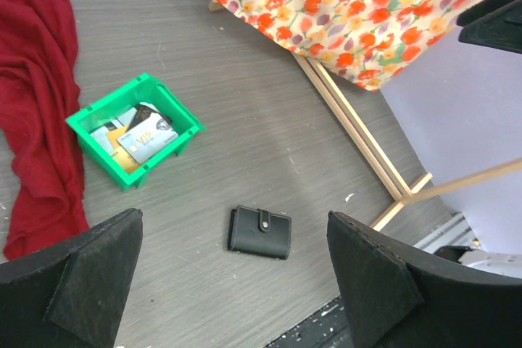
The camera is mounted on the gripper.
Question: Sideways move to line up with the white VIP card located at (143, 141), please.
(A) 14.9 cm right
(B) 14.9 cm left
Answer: B

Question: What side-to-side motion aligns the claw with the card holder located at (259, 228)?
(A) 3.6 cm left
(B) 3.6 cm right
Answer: B

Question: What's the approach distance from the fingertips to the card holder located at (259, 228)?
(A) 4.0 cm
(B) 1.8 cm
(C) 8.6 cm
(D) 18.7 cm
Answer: D

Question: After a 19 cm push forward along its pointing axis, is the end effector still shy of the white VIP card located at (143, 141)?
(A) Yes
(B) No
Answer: A

